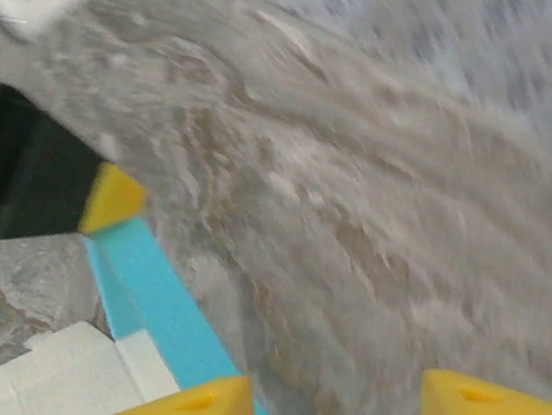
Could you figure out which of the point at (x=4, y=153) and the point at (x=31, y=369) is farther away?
point at (x=31, y=369)
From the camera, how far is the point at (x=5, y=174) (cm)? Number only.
22.4
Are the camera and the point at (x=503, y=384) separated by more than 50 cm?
No
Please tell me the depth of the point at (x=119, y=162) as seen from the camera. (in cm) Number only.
45.6
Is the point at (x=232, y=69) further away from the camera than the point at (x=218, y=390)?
Yes
